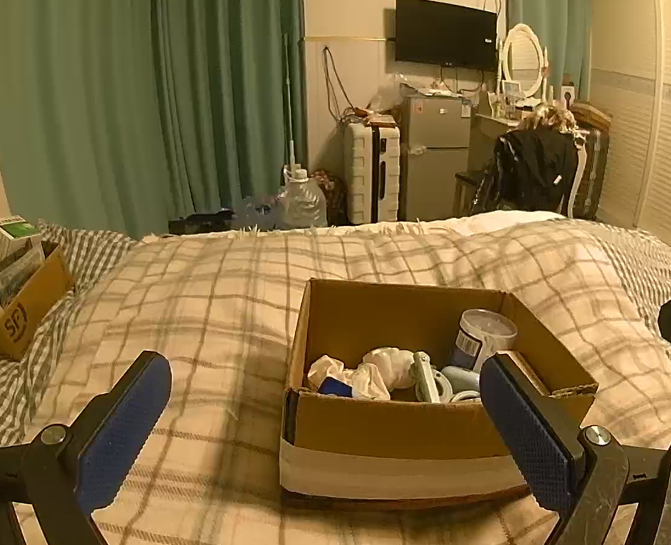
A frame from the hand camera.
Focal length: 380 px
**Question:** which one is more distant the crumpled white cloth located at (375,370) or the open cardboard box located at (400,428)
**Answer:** the crumpled white cloth

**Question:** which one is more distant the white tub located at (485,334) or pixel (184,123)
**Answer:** pixel (184,123)

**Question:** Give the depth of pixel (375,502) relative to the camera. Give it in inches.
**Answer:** 9.1 in

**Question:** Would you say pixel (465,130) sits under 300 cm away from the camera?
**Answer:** yes

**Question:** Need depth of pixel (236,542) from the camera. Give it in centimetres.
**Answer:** 17.8 cm

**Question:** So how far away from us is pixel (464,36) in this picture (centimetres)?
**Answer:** 198.0 cm

